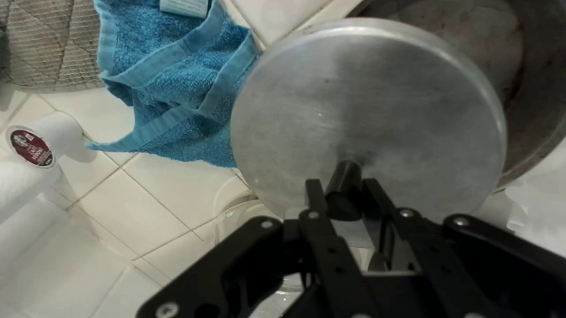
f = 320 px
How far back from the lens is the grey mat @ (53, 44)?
28.0 centimeters.
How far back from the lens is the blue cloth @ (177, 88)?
23.2 centimeters.
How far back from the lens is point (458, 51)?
14.3 centimeters.
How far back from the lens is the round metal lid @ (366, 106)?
15.8 centimeters.
